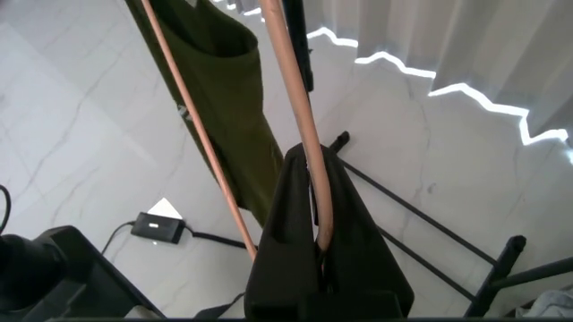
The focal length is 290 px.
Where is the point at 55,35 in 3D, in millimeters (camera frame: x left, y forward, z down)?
(1630, 2039, -905)

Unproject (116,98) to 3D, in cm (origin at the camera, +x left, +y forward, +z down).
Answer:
(94.5, 162.4, -35.6)

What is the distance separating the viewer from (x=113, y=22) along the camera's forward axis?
6.600ft

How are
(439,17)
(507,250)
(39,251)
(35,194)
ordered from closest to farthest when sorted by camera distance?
1. (39,251)
2. (507,250)
3. (439,17)
4. (35,194)

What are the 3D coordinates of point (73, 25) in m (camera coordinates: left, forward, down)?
(1.520, 2.064, -0.987)

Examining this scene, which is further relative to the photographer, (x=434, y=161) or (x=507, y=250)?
(x=434, y=161)

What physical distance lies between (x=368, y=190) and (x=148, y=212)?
3.087 feet

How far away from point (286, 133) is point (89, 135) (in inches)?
41.36

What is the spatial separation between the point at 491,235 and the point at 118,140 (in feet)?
5.523

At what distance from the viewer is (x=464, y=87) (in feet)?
4.163

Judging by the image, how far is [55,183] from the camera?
4.598 feet

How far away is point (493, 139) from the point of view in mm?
1164

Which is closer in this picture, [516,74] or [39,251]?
[39,251]

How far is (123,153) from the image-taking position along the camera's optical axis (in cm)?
143.6

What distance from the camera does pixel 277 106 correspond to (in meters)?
1.460

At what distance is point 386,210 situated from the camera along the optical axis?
1112mm

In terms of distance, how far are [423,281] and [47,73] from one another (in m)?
2.368

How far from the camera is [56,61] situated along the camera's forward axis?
6.174 feet

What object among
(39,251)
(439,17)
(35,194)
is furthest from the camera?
(35,194)

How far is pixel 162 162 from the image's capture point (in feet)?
4.516

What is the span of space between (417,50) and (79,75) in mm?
1932

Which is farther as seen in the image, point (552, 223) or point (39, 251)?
point (552, 223)

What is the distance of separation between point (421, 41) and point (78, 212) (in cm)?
171.2
